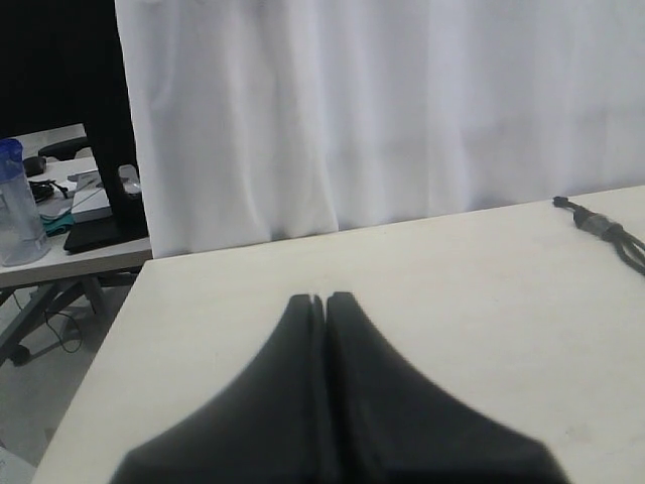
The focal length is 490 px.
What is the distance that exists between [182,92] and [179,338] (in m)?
0.293

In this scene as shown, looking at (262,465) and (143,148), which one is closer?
(262,465)

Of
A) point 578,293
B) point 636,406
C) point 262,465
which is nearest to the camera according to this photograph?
point 262,465

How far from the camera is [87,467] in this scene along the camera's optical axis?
37.1 cm

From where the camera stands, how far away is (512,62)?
638mm

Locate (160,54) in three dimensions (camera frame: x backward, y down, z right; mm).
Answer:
(-590, -194, -189)

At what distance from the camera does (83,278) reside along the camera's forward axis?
0.789 metres

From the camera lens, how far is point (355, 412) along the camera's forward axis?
0.217ft

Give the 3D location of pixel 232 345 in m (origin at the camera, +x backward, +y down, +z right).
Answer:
(-0.487, 0.123, -0.087)

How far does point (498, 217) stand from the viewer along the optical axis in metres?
0.677

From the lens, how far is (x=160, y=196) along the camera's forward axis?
65.6cm

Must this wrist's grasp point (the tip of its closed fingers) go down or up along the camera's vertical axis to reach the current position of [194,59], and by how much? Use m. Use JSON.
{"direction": "up", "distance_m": 0.221}

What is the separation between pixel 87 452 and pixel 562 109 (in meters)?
0.662

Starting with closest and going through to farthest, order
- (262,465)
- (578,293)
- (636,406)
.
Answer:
(262,465)
(636,406)
(578,293)

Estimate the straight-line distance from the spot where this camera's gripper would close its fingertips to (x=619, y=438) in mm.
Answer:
316

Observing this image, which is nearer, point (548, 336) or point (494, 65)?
point (548, 336)

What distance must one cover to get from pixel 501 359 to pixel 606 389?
0.077m

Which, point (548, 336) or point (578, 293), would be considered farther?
point (578, 293)

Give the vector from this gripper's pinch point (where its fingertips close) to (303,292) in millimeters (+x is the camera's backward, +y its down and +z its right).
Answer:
(-440, 51, -21)

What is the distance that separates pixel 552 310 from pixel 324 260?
0.265 m

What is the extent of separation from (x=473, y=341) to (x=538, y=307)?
0.085 meters

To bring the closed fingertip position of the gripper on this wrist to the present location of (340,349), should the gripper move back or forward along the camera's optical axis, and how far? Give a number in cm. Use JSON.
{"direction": "back", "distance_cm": 3.1}

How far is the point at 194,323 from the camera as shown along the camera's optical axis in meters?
0.531

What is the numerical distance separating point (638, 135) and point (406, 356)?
1.648 feet

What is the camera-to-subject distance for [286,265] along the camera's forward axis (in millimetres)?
626

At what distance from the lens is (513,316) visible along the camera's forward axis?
474 mm

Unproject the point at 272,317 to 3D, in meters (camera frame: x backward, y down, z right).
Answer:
(-0.523, 0.103, -0.051)
